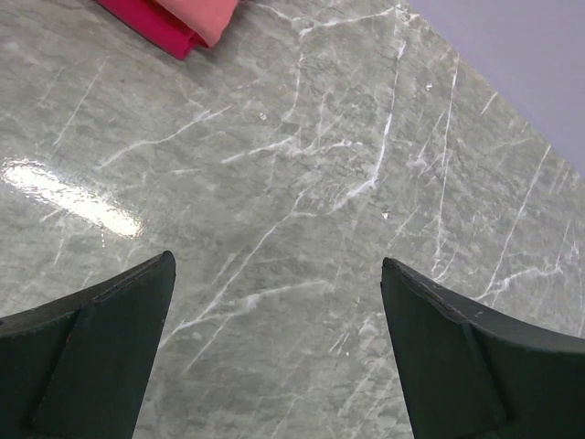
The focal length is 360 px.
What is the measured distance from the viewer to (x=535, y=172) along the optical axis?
0.568 m

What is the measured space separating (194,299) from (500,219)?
0.442 metres

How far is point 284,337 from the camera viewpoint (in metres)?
0.339

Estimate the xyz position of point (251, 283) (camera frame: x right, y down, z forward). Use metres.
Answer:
(-0.036, 0.056, 0.331)

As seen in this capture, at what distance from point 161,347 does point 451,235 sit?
36.6 centimetres

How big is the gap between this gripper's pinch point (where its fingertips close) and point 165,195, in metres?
0.190

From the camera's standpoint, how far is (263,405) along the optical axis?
1.055 feet

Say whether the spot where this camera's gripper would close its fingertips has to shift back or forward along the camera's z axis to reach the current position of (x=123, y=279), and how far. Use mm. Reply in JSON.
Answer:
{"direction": "back", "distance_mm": 35}

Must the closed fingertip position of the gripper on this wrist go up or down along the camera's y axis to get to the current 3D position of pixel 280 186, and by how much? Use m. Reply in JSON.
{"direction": "up", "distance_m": 0.053}

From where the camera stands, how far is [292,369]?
338 mm

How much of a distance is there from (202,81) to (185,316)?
0.698 feet

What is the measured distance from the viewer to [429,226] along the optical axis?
444mm

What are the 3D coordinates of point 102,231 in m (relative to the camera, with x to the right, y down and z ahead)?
(-0.148, 0.008, 0.280)

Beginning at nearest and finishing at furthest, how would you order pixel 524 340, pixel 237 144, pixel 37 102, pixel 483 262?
pixel 524 340 → pixel 37 102 → pixel 237 144 → pixel 483 262

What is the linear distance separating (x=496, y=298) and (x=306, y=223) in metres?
0.311

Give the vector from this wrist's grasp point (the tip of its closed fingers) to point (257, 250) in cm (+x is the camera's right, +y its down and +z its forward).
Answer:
(-2.6, 0.9, 18.8)

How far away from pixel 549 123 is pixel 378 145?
13.83 inches

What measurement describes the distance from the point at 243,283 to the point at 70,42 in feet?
0.806

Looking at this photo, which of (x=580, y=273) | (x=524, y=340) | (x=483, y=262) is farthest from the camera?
(x=580, y=273)

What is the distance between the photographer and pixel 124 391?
107mm

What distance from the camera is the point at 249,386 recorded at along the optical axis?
319 millimetres

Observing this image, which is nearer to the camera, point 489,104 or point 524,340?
point 524,340

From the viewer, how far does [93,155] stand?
283 millimetres

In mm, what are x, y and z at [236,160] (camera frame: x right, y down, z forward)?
(-52, -58, 338)

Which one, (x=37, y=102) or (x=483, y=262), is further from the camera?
(x=483, y=262)

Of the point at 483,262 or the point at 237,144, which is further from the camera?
the point at 483,262

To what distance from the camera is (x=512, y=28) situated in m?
0.461
